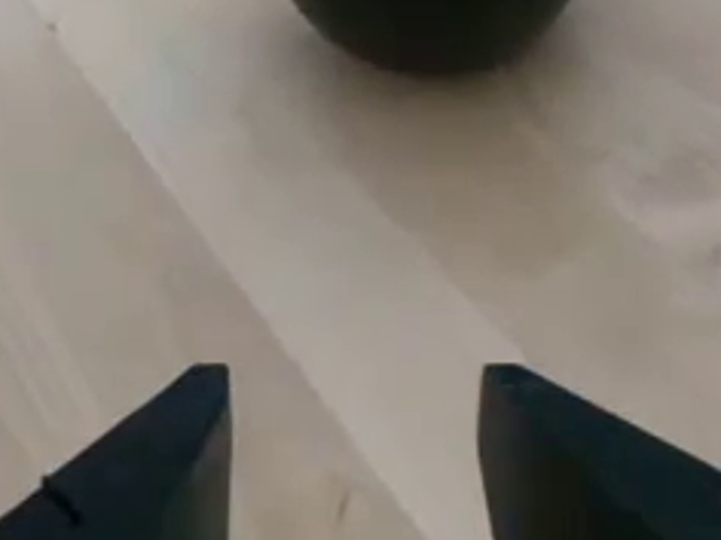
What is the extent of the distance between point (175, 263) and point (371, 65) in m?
0.10

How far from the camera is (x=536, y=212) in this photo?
0.28 meters

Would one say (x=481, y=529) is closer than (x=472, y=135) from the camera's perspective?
Yes

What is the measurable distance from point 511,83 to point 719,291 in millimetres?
93

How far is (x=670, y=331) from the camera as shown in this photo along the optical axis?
0.25 m

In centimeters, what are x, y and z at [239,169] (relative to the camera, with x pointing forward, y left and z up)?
(30.0, 3.7, 3.1)

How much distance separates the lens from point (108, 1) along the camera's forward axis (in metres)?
0.36

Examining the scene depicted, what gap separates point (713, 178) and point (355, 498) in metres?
0.13

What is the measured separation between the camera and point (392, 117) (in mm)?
305

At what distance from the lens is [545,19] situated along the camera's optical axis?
0.29 metres

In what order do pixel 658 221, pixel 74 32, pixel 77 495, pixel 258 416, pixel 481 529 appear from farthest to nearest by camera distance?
pixel 74 32
pixel 658 221
pixel 258 416
pixel 481 529
pixel 77 495

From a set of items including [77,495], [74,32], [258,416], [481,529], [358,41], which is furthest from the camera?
[74,32]

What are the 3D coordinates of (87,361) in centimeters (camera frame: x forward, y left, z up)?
(26.1, 7.4, -2.5)

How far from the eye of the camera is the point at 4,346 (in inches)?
10.50

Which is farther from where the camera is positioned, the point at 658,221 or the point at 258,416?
the point at 658,221

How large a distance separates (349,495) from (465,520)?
0.03 metres

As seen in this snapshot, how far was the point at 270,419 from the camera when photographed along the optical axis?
24.3cm

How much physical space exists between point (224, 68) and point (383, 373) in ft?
0.44

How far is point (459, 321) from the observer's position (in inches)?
10.02

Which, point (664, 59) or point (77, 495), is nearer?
point (77, 495)

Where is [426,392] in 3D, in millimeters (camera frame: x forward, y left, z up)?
(243, -15, -29)

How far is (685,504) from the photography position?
0.247 ft
